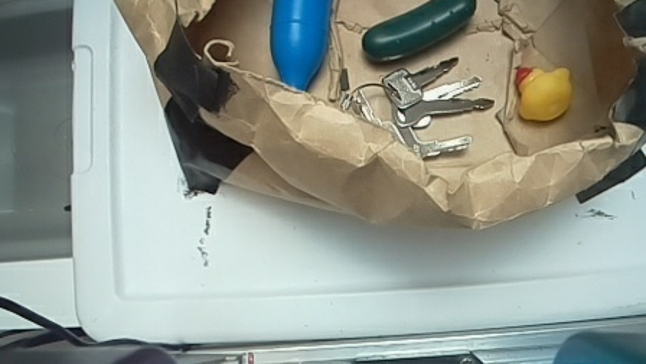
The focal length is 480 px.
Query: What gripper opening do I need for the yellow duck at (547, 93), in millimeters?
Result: roughly 31 millimeters
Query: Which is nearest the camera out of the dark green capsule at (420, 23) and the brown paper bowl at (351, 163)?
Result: the brown paper bowl
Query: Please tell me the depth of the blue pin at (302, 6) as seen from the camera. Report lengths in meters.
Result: roughly 0.277 meters
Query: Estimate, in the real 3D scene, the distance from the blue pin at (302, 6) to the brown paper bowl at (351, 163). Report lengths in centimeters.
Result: roughly 14.3 centimeters
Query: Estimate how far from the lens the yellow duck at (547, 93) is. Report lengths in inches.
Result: roughly 10.8 inches
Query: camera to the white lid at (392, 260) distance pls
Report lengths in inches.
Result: roughly 11.4 inches
